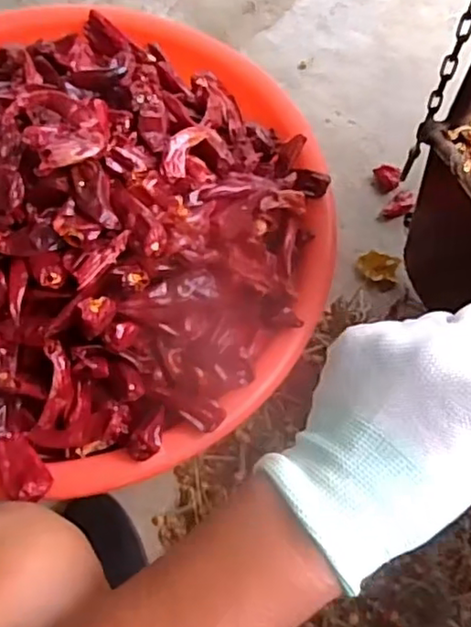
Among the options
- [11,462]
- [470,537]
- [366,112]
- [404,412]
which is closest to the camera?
[404,412]

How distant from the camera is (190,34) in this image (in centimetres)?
77.4

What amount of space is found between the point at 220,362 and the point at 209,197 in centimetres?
15.6

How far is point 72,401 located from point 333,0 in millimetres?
887

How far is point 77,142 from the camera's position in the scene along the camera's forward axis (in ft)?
1.838

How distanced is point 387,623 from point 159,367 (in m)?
0.331

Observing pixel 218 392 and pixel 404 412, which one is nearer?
pixel 404 412

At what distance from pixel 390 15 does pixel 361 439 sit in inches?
39.99

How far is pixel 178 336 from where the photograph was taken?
1.967 feet

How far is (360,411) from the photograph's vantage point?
271 millimetres

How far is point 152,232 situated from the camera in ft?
1.756

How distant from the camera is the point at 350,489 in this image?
0.264m

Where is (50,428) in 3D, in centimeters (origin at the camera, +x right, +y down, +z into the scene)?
(-16.8, 10.4, 58.6)

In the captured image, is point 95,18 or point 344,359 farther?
point 95,18

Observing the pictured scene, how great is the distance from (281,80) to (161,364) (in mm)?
607

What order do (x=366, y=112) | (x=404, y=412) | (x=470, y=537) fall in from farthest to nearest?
(x=366, y=112) → (x=470, y=537) → (x=404, y=412)

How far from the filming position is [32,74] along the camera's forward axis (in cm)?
67.3

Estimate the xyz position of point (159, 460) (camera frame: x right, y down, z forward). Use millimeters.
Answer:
(-69, 132, 587)

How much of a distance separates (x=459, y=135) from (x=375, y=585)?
43.2 centimetres

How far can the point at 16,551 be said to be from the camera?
1.043 feet

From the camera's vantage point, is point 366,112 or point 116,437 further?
point 366,112

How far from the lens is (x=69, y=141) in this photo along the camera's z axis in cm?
56.0

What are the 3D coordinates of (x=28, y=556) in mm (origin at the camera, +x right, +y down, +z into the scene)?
(-101, 118, 319)
